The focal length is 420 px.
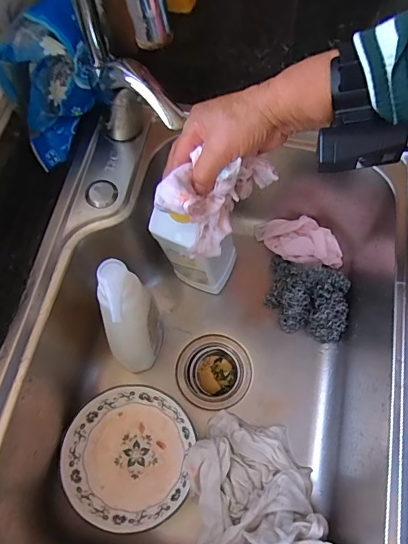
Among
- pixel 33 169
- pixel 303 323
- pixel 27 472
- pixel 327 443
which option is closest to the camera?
pixel 27 472

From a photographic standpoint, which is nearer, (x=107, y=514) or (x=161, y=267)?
(x=107, y=514)

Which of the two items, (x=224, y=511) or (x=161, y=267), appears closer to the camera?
(x=224, y=511)

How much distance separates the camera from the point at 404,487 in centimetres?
37.3

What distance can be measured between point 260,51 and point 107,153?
0.269 meters

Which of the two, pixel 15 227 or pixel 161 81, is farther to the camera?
pixel 161 81

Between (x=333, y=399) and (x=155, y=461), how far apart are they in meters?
0.261

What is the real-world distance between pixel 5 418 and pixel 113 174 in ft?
0.975

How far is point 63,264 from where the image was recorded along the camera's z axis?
0.482m

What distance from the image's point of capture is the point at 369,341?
59.6 cm

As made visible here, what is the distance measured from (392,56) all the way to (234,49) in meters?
0.340

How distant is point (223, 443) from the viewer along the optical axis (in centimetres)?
52.7

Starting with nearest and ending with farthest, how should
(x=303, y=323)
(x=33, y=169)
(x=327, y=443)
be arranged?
1. (x=33, y=169)
2. (x=327, y=443)
3. (x=303, y=323)

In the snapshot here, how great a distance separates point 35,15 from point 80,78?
6.9 centimetres

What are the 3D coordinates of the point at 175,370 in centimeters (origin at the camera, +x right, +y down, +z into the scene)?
(-4.2, 14.7, 61.9)

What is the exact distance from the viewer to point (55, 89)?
47.5 centimetres

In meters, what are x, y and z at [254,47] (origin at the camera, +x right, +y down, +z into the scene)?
(0.071, -0.316, 0.603)

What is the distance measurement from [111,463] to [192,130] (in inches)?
17.04

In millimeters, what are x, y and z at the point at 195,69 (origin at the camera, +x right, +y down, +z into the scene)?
(-11, -279, 590)

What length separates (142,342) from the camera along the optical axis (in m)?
0.520

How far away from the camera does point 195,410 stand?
0.591 metres

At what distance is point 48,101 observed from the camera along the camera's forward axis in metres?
0.478

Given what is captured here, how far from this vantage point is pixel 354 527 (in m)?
0.470
